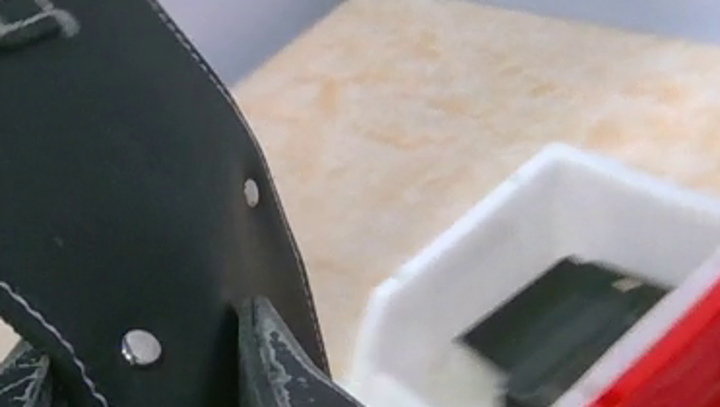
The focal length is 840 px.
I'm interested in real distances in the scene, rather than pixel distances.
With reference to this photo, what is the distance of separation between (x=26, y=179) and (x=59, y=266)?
0.63 inches

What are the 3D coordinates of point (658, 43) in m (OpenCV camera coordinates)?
(0.217, -0.119, 0.678)

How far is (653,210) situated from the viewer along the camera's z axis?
0.463 meters

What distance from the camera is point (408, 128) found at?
0.671 meters

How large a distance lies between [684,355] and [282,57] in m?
0.511

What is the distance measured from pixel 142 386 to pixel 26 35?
0.067 metres

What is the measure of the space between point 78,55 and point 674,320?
0.312 meters

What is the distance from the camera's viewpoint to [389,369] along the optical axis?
1.478ft

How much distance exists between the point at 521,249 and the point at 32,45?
38.4 cm

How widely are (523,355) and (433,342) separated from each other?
46 mm

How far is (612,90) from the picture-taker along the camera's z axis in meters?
0.651

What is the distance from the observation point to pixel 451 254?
0.459 m

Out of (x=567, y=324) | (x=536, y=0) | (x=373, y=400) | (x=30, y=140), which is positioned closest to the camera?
(x=30, y=140)

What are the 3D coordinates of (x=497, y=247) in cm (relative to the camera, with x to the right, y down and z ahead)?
(7.2, 2.4, 48.1)

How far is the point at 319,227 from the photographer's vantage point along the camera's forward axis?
0.610 meters

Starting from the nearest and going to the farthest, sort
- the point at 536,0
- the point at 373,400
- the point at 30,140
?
the point at 30,140
the point at 373,400
the point at 536,0

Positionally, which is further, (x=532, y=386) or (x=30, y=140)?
(x=532, y=386)

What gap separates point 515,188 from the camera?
0.479 meters

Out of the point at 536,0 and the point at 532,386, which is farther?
the point at 536,0

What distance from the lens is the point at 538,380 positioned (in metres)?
0.449

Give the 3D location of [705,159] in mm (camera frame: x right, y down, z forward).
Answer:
(211, -27, 575)

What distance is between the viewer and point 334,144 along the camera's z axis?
679mm
